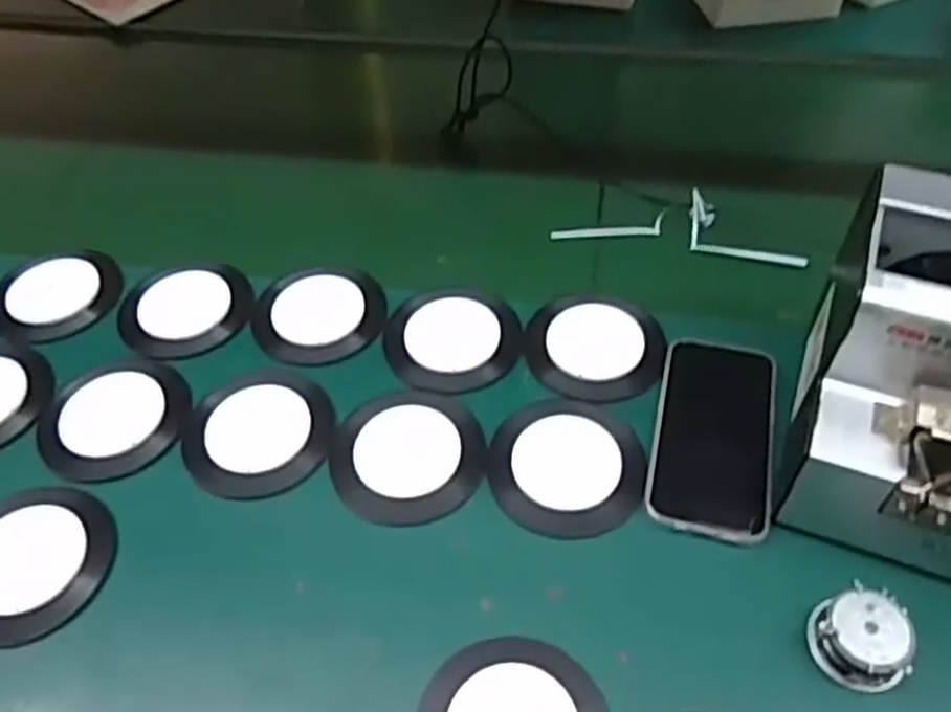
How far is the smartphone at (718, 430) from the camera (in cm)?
51.5
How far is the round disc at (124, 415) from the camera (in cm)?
54.3
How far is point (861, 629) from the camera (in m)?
0.409
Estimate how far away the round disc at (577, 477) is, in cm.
50.7
